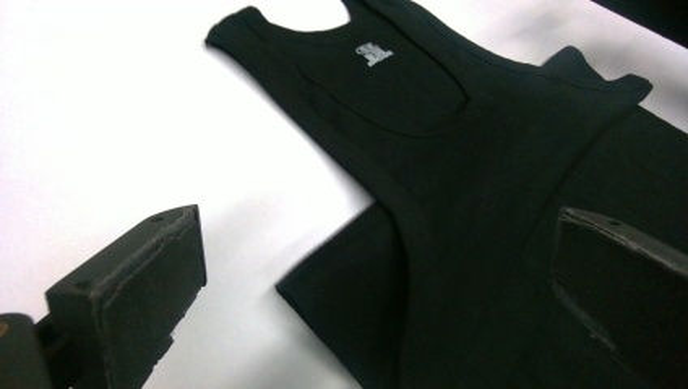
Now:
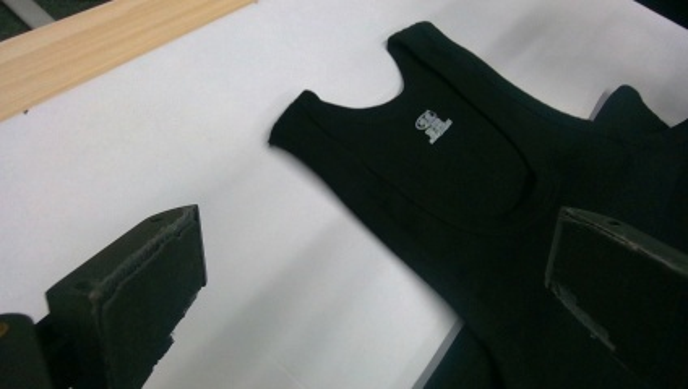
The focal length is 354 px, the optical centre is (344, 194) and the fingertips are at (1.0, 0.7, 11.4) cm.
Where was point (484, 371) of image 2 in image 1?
[387, 237]
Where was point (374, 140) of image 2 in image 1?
[311, 54]
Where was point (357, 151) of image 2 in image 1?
[292, 59]
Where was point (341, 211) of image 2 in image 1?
[267, 102]
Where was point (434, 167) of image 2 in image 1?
[369, 82]
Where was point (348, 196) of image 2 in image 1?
[275, 90]
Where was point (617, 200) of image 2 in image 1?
[547, 122]
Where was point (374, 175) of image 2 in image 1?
[305, 79]
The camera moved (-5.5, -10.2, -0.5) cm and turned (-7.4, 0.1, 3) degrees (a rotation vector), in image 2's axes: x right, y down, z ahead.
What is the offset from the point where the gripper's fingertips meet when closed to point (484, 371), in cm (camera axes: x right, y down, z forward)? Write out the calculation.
Same point in image 1: (387, 237)
Lens distortion: small
With the camera's turn undone = (387, 237) rotated by (7.4, -0.1, -3) degrees = (387, 189)
Disparity in y = 189 - 371 = -182 px
Pixels from centre = 189 - 194 = -5 px
Depth = (focal length × move down - pixels from centre × move ahead) / disparity = (354 × (-10.2) - (-5) × (-0.5)) / (-182) = (-3610.8 - 2.5) / (-182) = -3613.3 / (-182) = 19.9 cm
Right of the camera = (x - centre x) × depth / focal length = (484 - 344) × 19.9 / 354 = 7.9 cm
Down from the camera = (y - centre y) × depth / focal length = (371 - 194) × 19.9 / 354 = 9.9 cm
From the fingertips = (right, down, depth) - fingertips = (7.9, 9.9, 19.9) - (1.0, 0.7, 11.4) = (6.9, 9.2, 8.5) cm
Would closing now pinch that exact spot? no
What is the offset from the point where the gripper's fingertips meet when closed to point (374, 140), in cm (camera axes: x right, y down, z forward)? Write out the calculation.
Same point in image 1: (311, 54)
Lens distortion: small
With the camera's turn undone = (311, 54) rotated by (7.4, -0.1, -3) degrees = (299, 0)
Disparity in y = 0 - 140 = -140 px
Pixels from centre = 0 - 194 = -194 px
Depth = (focal length × move down - pixels from centre × move ahead) / disparity = (354 × (-10.2) - (-194) × (-0.5)) / (-140) = (-3610.8 - 97) / (-140) = -3707.8 / (-140) = 26.5 cm
Right of the camera = (x - centre x) × depth / focal length = (374 - 344) × 26.5 / 354 = 2.2 cm
Down from the camera = (y - centre y) × depth / focal length = (140 - 194) × 26.5 / 354 = -4.0 cm
From the fingertips = (right, down, depth) - fingertips = (2.2, -4.0, 26.5) - (1.0, 0.7, 11.4) = (1.2, -4.7, 15.1) cm
Would closing now pinch that exact spot? no
